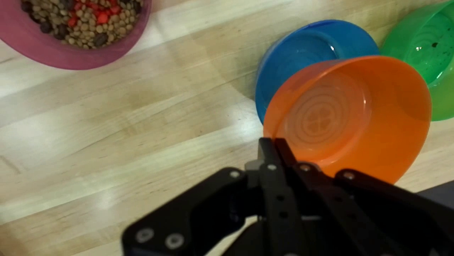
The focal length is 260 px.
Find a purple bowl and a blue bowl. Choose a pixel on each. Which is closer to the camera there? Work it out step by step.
Purple bowl: at (81, 60), depth ≈ 20.5 cm
Blue bowl: at (284, 60), depth ≈ 24.9 cm
Comparison: 20.5 < 24.9
Closer to the camera: purple bowl
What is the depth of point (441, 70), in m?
0.290
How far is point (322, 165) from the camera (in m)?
0.223
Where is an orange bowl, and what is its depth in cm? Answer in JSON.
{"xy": [393, 107], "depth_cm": 19.0}
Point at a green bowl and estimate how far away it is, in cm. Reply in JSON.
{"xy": [404, 42], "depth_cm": 24.7}
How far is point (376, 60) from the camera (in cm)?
16.0
